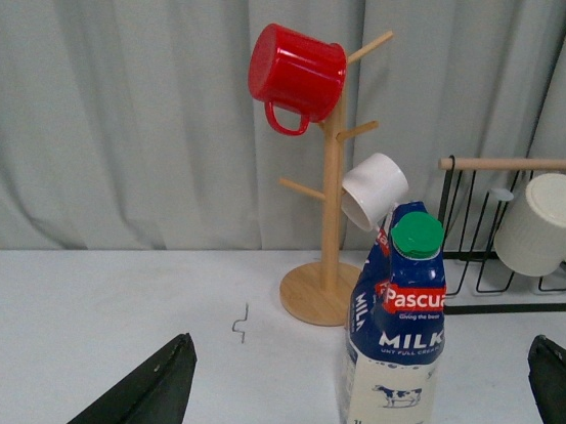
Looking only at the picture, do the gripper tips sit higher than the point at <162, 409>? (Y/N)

Y.

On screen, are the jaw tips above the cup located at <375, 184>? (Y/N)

N.

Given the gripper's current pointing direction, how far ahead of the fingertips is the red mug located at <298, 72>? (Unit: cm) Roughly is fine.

Counting only the direction the gripper points, the red mug located at <298, 72> is ahead of the jaw tips by 31 centimeters.

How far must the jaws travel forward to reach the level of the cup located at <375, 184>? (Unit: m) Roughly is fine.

The remaining forward travel before the fingers are even with the cup located at <375, 184> is 0.36 meters.

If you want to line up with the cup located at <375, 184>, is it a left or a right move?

Aligning the TCP with the cup located at <375, 184> requires a shift to the right.

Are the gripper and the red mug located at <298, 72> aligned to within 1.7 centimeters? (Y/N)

N

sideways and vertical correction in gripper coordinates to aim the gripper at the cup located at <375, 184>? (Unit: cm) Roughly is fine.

The alignment correction needed for the cup located at <375, 184> in gripper coordinates is 6 centimeters right and 10 centimeters down.

